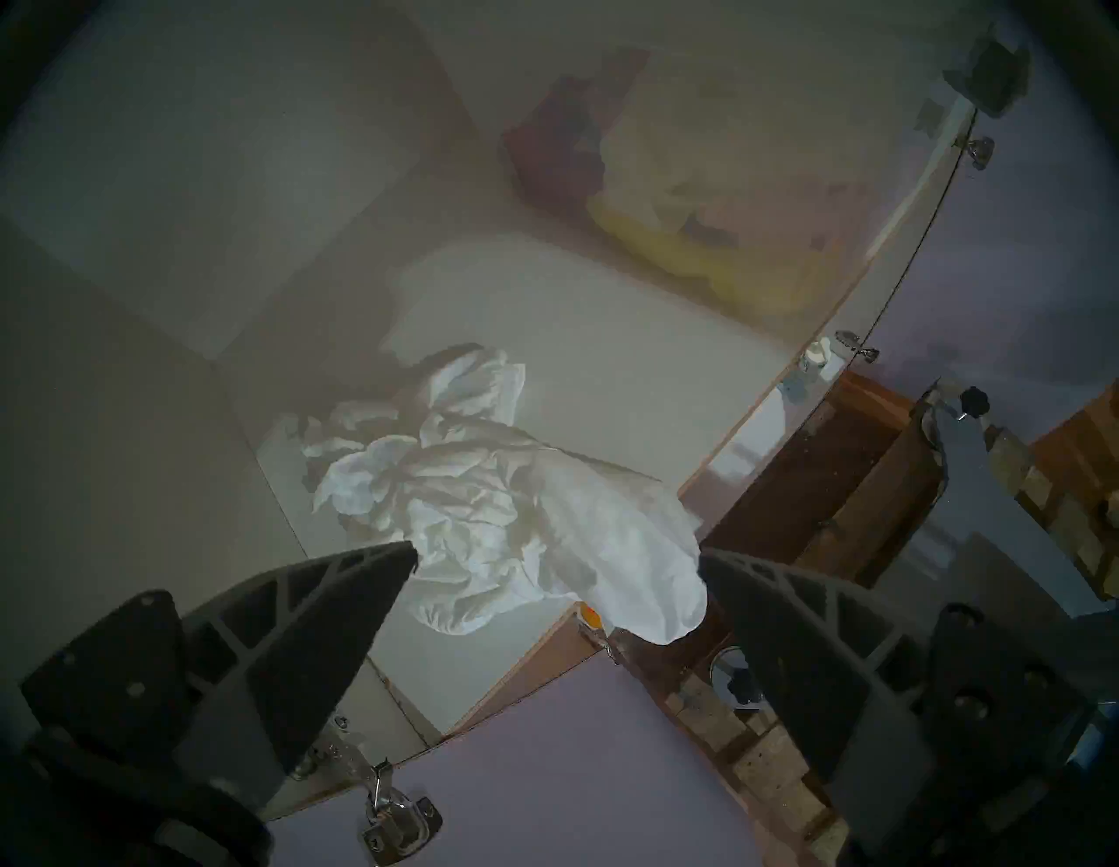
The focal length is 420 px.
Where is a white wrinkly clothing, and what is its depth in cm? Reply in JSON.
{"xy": [516, 515], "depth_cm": 26.0}
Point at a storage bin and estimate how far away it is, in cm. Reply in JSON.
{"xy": [665, 151], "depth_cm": 24.7}
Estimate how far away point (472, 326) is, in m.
0.389
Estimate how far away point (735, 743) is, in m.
0.696
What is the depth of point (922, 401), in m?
0.819
